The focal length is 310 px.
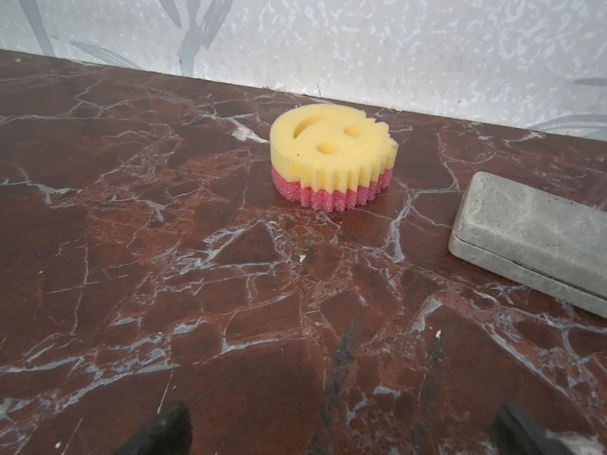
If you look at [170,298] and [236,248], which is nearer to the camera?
[170,298]

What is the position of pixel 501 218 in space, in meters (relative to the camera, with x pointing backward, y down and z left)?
(-0.198, -0.006, -0.137)

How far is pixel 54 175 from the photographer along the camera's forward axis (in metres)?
0.28

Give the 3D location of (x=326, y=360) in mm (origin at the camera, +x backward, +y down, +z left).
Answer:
(-172, 71, -14)

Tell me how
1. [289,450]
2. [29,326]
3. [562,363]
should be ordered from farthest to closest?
[29,326]
[562,363]
[289,450]

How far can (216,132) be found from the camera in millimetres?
332

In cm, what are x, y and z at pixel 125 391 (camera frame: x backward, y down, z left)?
(-16.5, 7.9, 9.0)

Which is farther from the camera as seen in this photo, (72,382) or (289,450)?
(72,382)

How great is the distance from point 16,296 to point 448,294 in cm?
27.1

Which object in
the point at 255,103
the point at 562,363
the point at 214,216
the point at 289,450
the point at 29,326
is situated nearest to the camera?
the point at 289,450

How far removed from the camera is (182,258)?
0.22 metres

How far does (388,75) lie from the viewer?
1.295 feet

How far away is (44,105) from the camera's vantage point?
362 mm

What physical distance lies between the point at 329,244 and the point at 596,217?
194 mm

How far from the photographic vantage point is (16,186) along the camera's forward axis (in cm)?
27.5

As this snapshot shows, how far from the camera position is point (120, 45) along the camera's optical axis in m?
0.46

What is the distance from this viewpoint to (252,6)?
388 millimetres

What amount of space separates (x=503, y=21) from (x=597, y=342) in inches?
12.85

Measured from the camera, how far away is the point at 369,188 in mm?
252

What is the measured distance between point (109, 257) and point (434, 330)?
22.0 cm

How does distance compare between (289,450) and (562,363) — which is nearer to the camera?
(289,450)

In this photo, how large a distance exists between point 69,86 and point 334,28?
31.4cm

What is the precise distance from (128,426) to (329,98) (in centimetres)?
35.3
